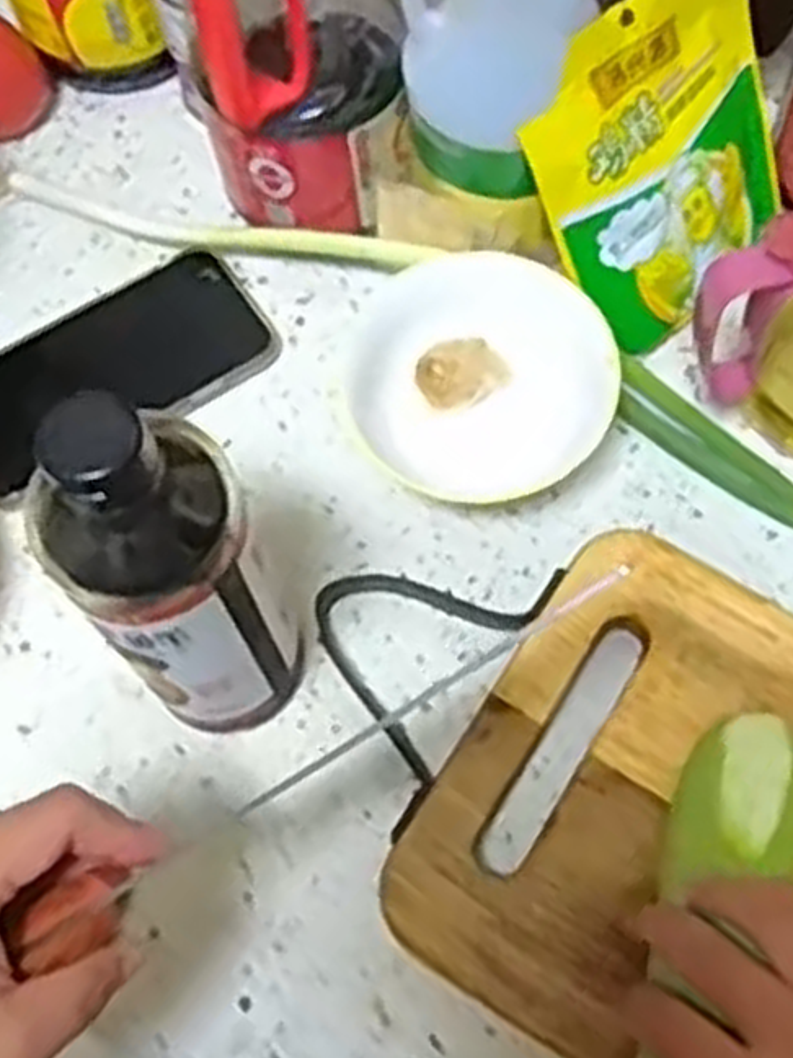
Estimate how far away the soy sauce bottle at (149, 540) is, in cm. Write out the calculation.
Edges: (44, 414), (294, 692)
Real size ≈ 13.0 cm
Apparent size = √((294 - 44)² + (692 - 414)²) = 374 px
Focal length ≈ 1270 px
Depth = focal length · real size / apparent size = 1270 · 13.0 / 374 = 44.1 cm
